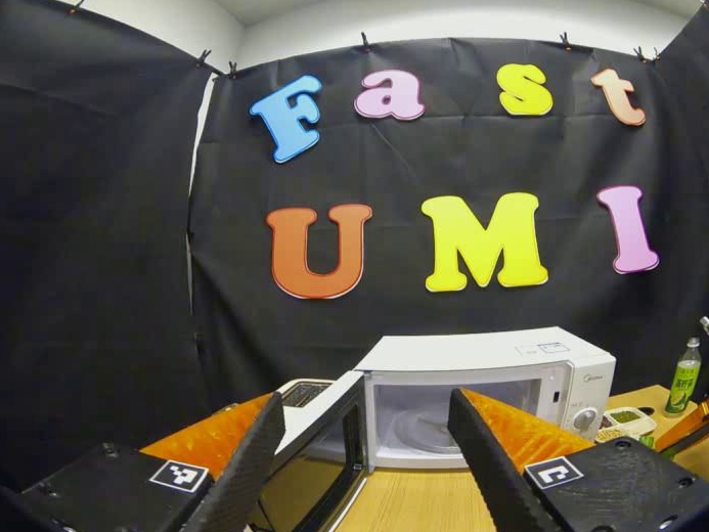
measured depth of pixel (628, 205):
67 cm
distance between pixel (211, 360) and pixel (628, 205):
136 cm
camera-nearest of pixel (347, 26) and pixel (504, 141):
Pixel (504, 141)
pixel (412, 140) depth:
87 cm
